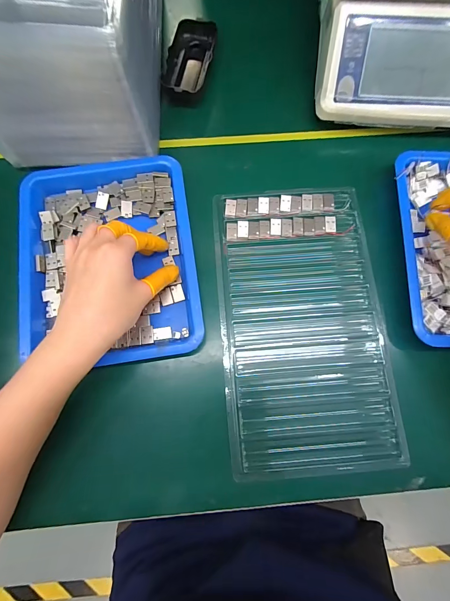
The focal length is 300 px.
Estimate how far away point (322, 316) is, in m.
0.300
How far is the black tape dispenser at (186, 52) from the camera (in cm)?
37.8
